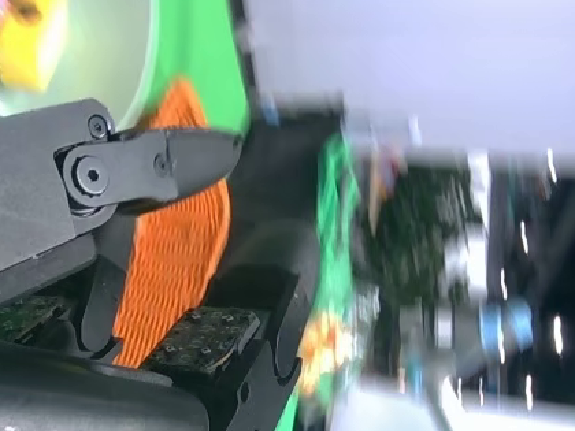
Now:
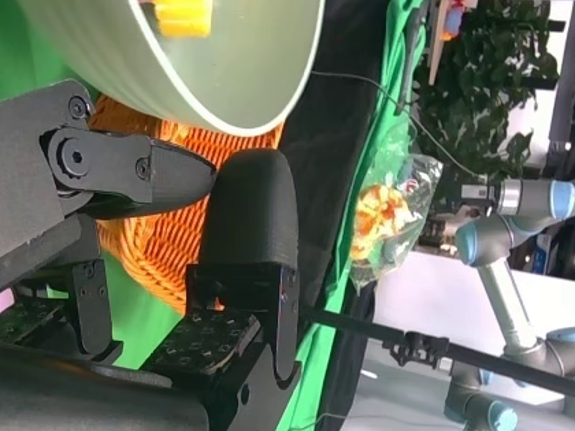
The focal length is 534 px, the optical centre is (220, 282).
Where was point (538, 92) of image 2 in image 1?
[470, 244]
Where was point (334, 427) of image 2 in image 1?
out of view
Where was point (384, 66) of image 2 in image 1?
[318, 208]
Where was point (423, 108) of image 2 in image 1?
[369, 258]
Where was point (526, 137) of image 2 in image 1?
[463, 285]
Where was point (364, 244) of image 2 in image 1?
[311, 378]
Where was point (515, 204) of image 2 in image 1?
[450, 340]
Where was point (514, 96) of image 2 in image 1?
[449, 247]
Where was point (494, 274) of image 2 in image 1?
[442, 410]
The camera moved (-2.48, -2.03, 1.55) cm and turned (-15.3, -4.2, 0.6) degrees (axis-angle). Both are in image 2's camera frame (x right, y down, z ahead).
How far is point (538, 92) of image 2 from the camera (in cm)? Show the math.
Same point in image 1: (470, 244)
Lens distortion: small
Without the rotation = (470, 244) rotated by (15.3, 4.2, -0.6) degrees = (535, 86)
Disparity in y = 86 − 92 = -6 px, too small to triangulate
Depth ≈ 406.1 cm
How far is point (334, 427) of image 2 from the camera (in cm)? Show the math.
Same point in image 1: out of view, so can't triangulate
Depth ≈ 120.2 cm
